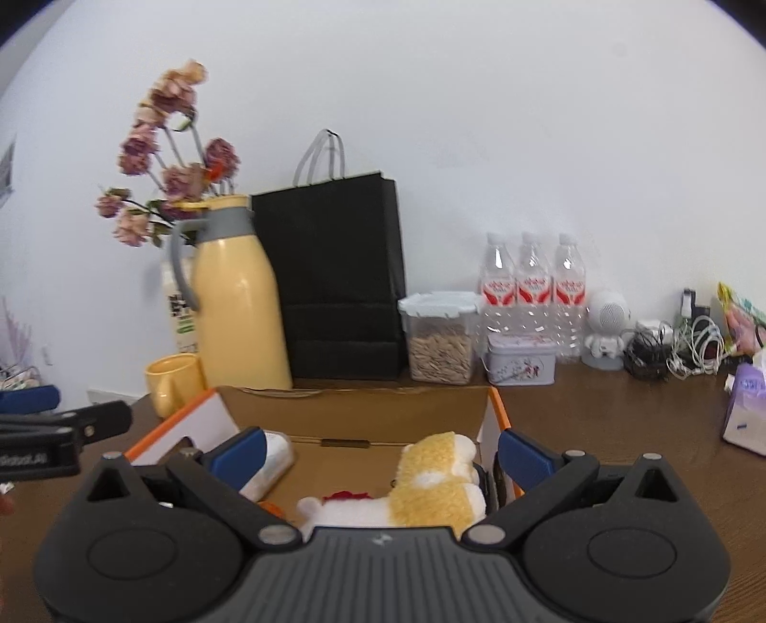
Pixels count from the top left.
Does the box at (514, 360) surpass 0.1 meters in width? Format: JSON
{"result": false}
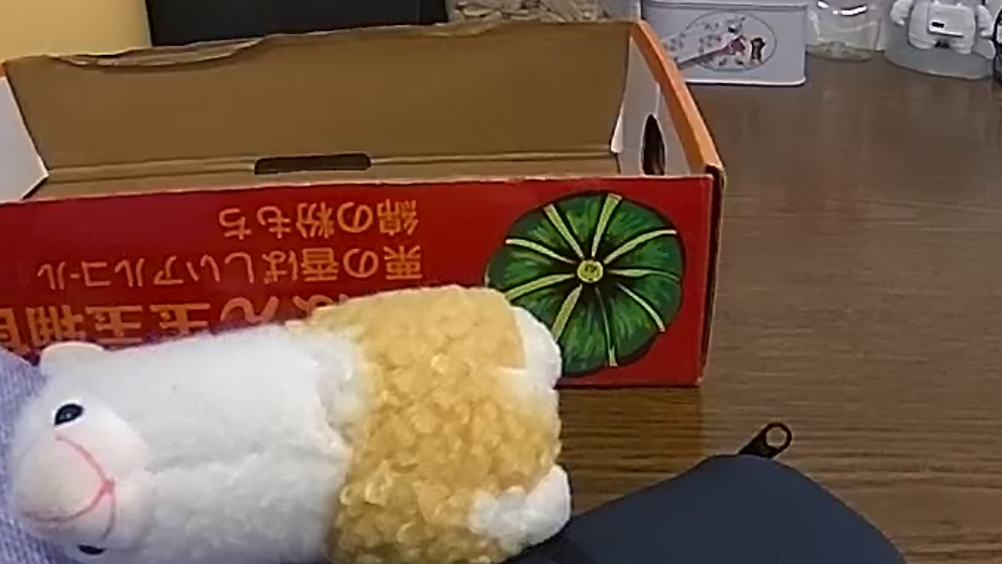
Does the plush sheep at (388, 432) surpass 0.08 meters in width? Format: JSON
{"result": false}
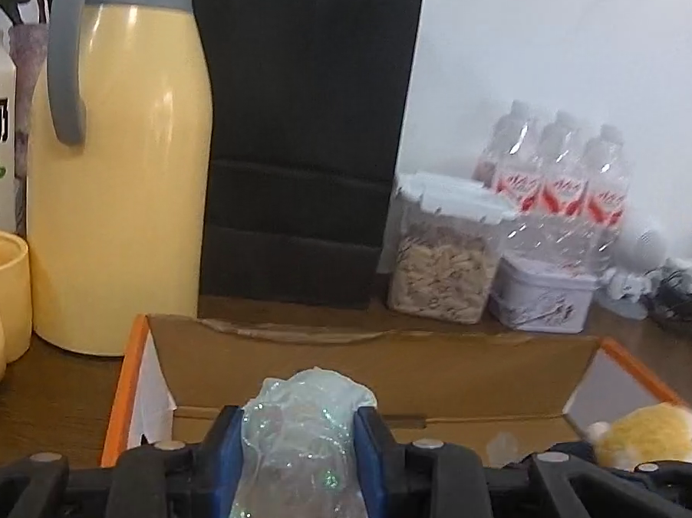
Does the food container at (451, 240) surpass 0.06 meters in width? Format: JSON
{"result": true}
